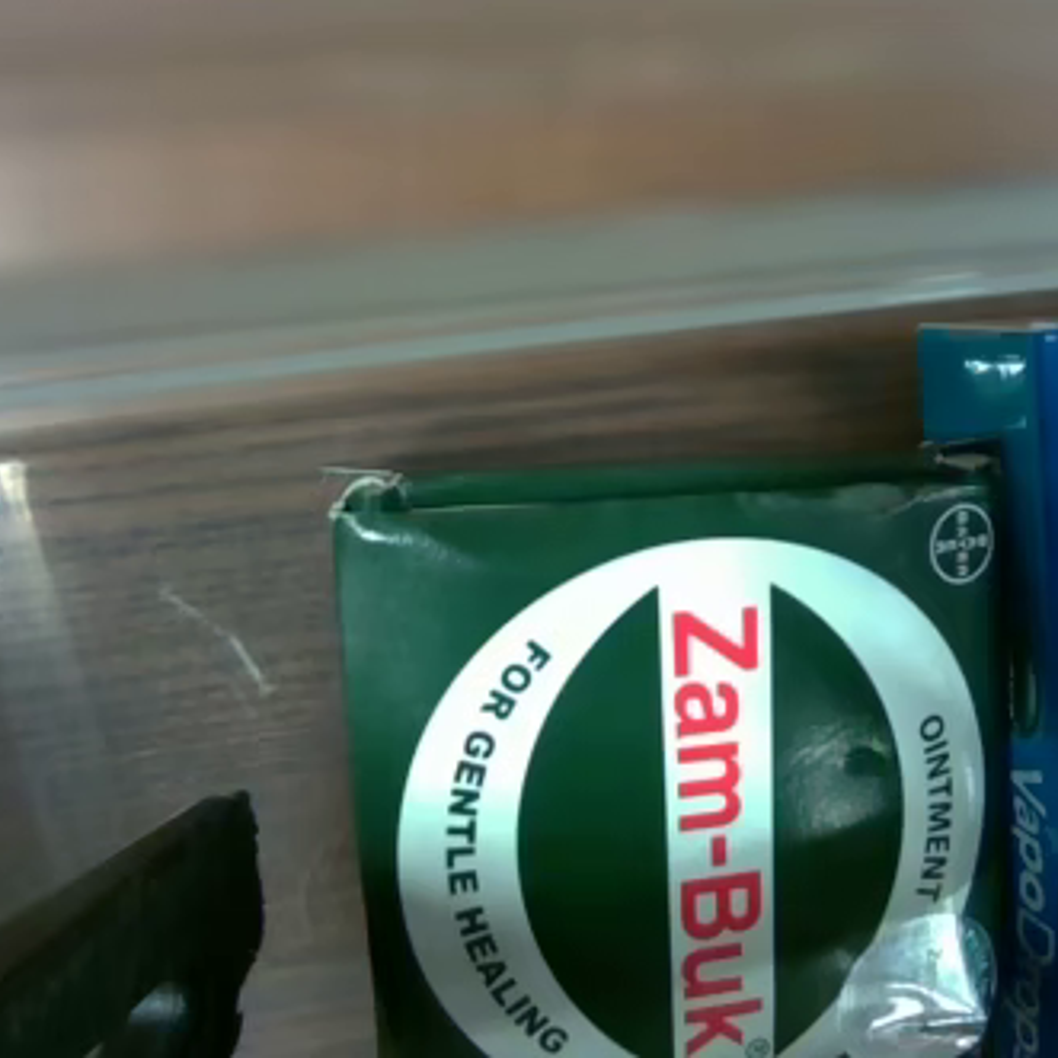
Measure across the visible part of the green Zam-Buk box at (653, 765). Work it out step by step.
True size ≈ 5.8 cm
Endpoints: (357, 775), (987, 755)
Apparent size = √((987 - 357)² + (775 - 755)²) = 630 px
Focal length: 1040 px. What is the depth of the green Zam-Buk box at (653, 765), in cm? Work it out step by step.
Depth = focal length · true size / apparent size = 1040 · 5.8 / 630 = 9.6 cm
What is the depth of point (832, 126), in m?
0.12
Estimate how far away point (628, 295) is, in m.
0.12
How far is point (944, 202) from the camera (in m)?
0.13
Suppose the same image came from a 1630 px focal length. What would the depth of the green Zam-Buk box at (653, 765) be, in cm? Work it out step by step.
Depth = focal length · true size / apparent size = 1630 · 5.8 / 630 = 15.0 cm
